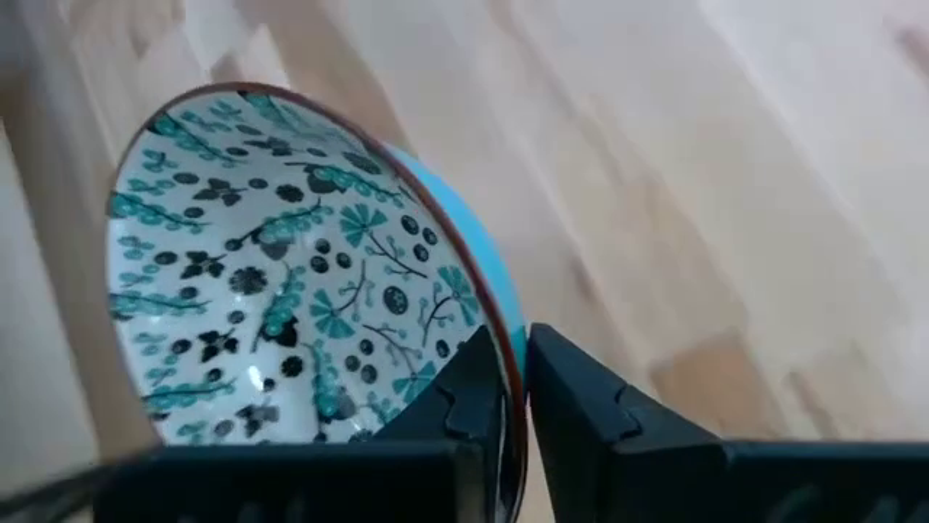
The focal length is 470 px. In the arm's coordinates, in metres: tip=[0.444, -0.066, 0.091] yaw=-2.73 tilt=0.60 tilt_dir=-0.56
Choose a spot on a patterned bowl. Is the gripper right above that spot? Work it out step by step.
Patterned bowl: pixel (301, 291)
Where the gripper would land: (579, 337)
Gap right in the picture ≈ -0.074 m
Gap up in the picture ≈ 0.016 m
Picture right, in the arm's axes = (cos(yaw), sin(yaw)) = (cos(-2.73), sin(-2.73)) = (-0.916, -0.400)
Picture up, in the arm's axes = (-sin(yaw), cos(yaw)) = (0.400, -0.916)
Move = gap right × picture right + gap up × picture up = -0.074 × (-0.916, -0.400) + 0.016 × (0.400, -0.916) = (0.074, 0.015) m
New position = tip + move = (0.444, -0.066) + (0.074, 0.015) = (0.518, -0.051) m
Distance to move = √(0.074² + 0.015²) = 0.076 m
Lined up (within 0.02 m)? 0.076 ≥ 0.02, so no
